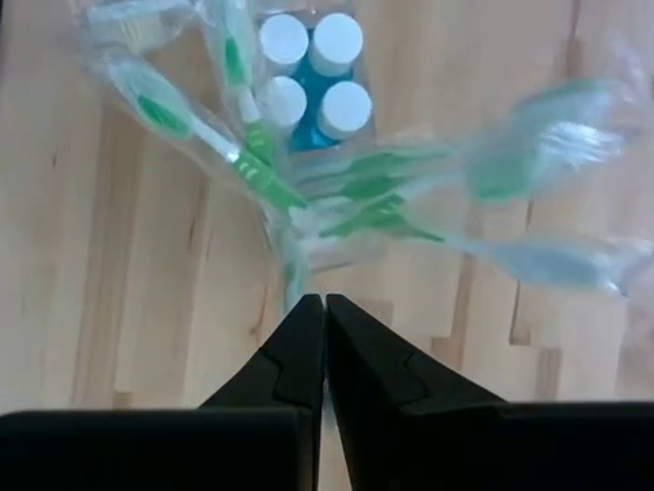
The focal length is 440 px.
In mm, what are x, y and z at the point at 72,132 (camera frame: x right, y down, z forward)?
(-159, -70, 264)

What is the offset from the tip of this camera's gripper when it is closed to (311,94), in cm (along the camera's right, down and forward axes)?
(-0.9, -9.0, 10.4)

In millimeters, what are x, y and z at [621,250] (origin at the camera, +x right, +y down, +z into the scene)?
(212, 3, 339)

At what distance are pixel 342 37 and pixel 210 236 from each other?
146 mm

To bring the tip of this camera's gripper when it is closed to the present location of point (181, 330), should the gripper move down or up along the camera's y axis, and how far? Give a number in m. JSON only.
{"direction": "down", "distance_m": 0.038}

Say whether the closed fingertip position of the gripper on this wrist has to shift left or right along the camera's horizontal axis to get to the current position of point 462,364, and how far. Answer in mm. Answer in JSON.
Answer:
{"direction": "right", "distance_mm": 93}

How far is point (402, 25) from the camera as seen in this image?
30.2 cm

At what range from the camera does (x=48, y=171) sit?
0.262m

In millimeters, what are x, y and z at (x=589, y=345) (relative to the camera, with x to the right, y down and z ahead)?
(189, 72, 338)

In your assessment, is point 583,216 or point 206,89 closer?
point 206,89

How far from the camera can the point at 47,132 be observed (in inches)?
10.26

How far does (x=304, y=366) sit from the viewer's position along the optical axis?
0.071 meters

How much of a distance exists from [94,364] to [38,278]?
0.212 ft

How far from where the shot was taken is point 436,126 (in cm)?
30.9

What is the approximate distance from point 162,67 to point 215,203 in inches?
3.64

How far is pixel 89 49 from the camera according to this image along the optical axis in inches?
10.35

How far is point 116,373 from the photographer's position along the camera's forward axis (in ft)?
0.906

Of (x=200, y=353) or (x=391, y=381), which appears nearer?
(x=391, y=381)

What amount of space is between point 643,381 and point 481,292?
14.5cm

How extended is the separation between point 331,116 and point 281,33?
43 mm

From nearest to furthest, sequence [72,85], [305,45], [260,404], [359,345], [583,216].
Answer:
[260,404] → [359,345] → [305,45] → [72,85] → [583,216]

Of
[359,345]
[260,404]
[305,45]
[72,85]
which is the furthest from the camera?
[72,85]

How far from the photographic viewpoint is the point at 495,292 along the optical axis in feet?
1.059

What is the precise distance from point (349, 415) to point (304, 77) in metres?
0.168

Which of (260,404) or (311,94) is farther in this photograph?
(311,94)

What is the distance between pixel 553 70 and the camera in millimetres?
323

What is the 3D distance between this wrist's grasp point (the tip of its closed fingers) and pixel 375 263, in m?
0.198
